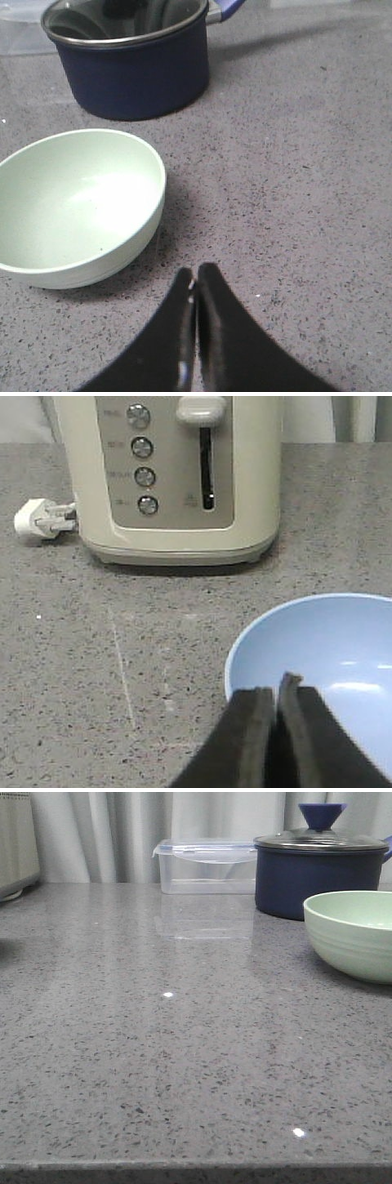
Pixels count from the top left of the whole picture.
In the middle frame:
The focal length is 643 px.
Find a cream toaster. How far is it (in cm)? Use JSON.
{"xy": [163, 428], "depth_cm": 40.2}
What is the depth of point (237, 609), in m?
0.445
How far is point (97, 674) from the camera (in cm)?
39.2
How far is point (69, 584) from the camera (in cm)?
46.7
